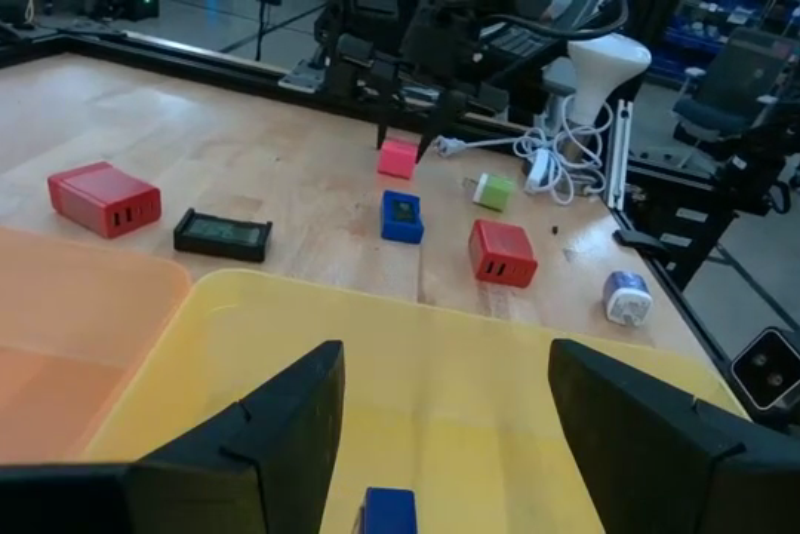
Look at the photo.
Operator: Would the claim 'the red adapter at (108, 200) sits to the left of the blue timer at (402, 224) from the camera's view' be accurate?
Robot: yes
Operator: If the camera pans right, does the red adapter leave the frame later or earlier than whatever is at the centre right now?
Robot: earlier
